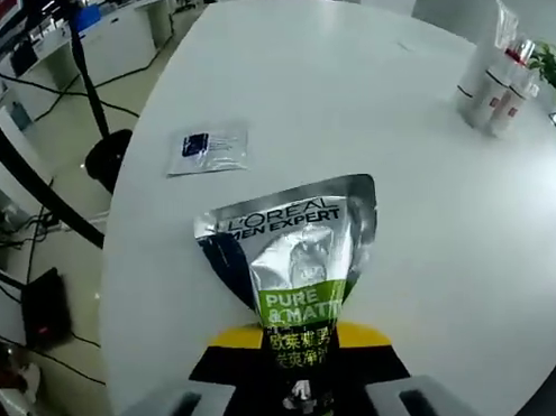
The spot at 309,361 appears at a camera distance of 85 millimeters.
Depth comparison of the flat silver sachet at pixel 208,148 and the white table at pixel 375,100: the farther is the white table.
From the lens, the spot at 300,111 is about 197 millimeters away.
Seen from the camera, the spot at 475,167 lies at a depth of 175 millimeters.
